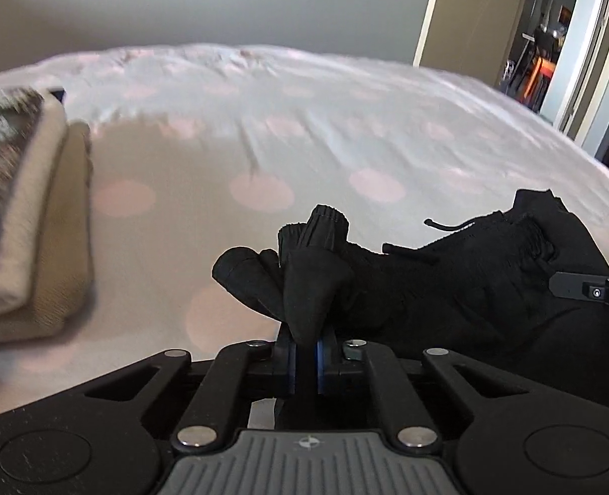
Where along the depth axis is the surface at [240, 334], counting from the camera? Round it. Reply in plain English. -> The camera sees the surface at [240, 334] at a depth of 28 centimetres.
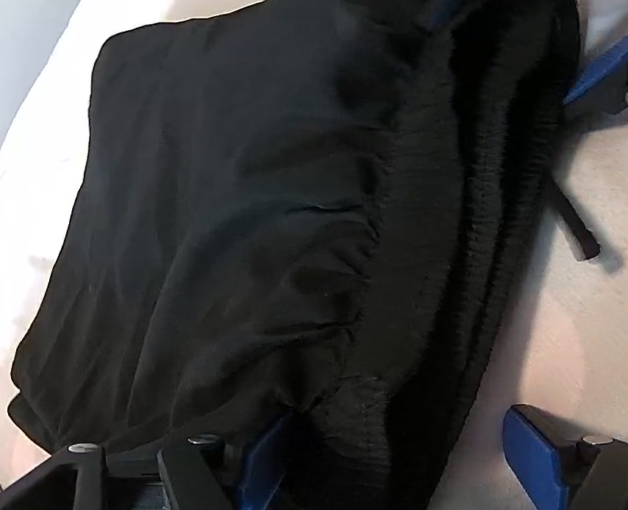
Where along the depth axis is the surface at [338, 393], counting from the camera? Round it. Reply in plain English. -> The camera sees the surface at [338, 393] at a depth of 15 centimetres.
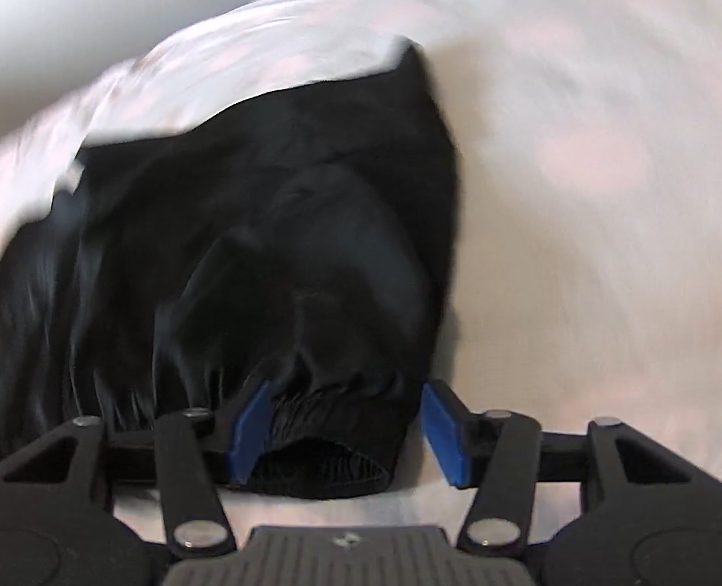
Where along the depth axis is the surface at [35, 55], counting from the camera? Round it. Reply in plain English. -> The camera sees the surface at [35, 55] at a depth of 144 centimetres.
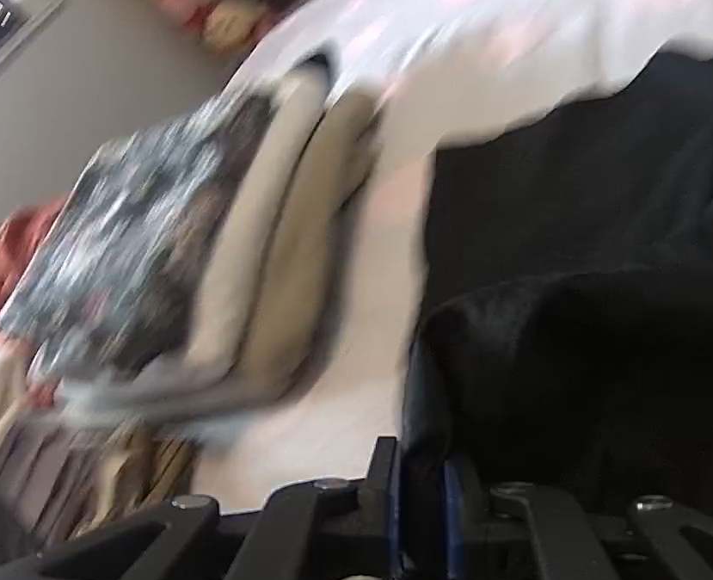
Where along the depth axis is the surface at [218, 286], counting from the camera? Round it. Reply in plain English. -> The camera sees the surface at [218, 286] at a depth of 44 centimetres.
